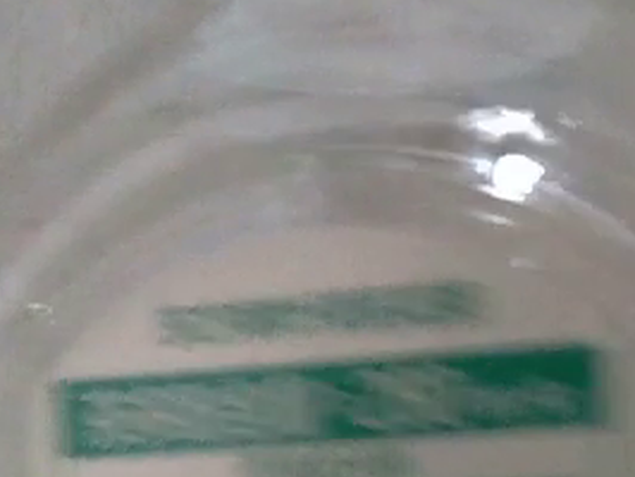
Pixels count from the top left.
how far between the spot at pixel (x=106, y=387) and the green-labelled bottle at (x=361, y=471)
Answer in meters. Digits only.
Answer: 0.018
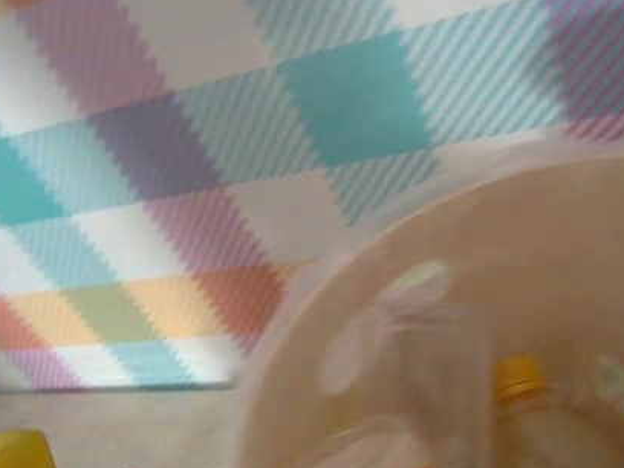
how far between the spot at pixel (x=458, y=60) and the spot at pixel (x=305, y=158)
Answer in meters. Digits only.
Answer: 0.137
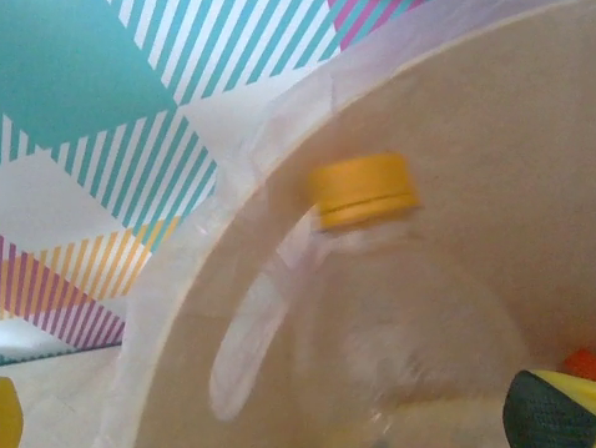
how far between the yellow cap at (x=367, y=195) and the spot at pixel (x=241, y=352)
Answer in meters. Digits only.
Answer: 0.065
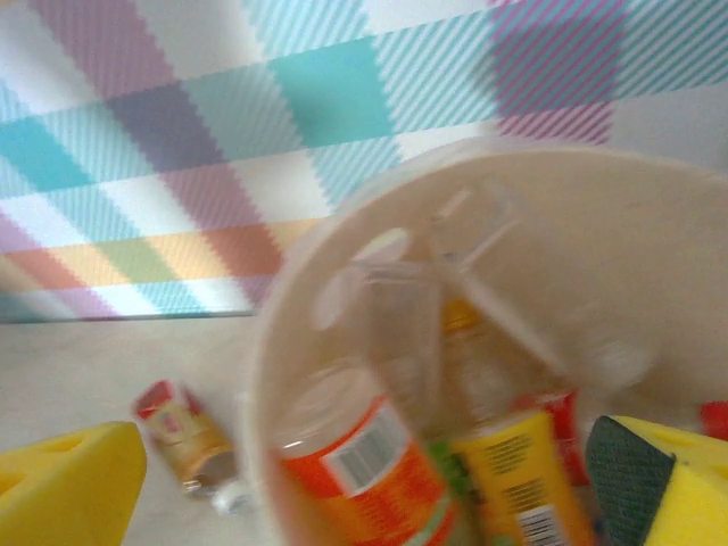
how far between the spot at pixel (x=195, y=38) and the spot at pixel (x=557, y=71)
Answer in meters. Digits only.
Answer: 0.285
